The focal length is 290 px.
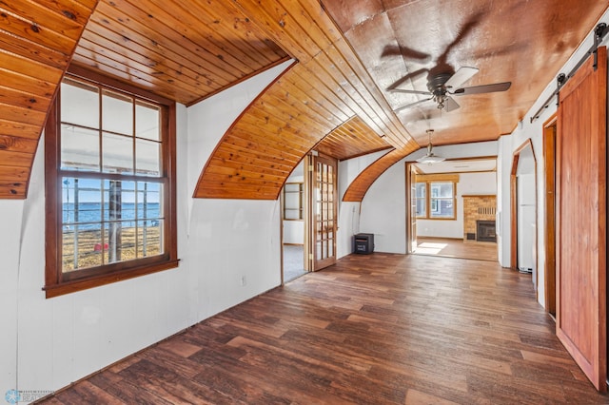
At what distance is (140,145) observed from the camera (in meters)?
2.68

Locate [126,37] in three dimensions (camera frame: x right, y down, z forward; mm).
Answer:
(-1109, -1027, 1823)

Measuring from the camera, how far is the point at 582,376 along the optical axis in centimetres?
215

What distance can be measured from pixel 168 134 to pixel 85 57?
923 mm

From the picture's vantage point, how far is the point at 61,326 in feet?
6.79

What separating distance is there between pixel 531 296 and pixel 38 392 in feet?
17.0

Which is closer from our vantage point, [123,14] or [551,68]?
[123,14]

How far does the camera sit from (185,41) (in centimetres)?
194

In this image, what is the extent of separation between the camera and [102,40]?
183 centimetres

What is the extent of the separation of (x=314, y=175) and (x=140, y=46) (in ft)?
12.4

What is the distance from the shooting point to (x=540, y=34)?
2199 millimetres

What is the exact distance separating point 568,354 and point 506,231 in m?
3.67

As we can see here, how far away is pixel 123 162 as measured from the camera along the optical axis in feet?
8.35

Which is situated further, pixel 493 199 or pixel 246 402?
pixel 493 199

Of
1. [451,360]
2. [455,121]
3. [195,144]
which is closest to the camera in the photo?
[451,360]

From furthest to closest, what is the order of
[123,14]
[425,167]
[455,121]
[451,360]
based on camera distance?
[425,167] > [455,121] > [451,360] > [123,14]

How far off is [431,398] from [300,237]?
264 inches

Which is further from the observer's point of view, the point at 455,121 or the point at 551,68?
the point at 455,121

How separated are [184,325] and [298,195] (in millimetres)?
6082

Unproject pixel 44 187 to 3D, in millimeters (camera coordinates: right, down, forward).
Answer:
(-1777, -101, 2002)

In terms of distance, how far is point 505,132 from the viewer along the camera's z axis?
544 centimetres

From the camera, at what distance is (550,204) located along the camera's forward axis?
324 centimetres

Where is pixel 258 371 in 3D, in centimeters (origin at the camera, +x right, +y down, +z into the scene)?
(-36, 131, 227)
